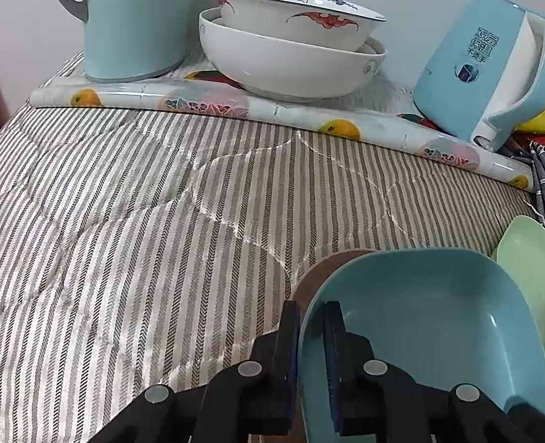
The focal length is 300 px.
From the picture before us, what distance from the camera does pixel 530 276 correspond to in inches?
8.29

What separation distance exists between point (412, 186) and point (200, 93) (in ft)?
0.678

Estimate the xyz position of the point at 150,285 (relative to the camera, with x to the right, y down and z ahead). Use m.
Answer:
(-0.071, 0.036, 0.161)

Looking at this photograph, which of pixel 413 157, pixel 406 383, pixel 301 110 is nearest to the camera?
pixel 406 383

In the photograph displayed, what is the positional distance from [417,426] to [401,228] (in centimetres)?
18.7

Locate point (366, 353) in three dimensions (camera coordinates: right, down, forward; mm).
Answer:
(28, 40, 82)

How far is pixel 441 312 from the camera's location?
0.145 metres

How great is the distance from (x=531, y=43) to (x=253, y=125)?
30.2cm

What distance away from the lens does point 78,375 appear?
0.121 metres

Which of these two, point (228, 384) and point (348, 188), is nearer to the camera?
point (228, 384)

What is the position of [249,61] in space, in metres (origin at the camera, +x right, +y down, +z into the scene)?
(-0.022, -0.130, 0.221)

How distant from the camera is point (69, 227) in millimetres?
172

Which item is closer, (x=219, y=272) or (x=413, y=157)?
(x=219, y=272)

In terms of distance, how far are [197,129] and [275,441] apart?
231 mm

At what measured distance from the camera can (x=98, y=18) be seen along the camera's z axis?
0.694ft

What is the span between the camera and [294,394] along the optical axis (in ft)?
0.233

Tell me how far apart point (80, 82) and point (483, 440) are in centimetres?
38.4

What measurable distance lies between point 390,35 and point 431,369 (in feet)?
1.364

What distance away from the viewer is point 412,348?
138 millimetres

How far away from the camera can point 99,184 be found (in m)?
0.196

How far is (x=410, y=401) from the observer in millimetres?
58

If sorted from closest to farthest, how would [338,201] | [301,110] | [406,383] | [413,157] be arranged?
[406,383]
[338,201]
[301,110]
[413,157]

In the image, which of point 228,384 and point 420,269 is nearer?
point 228,384
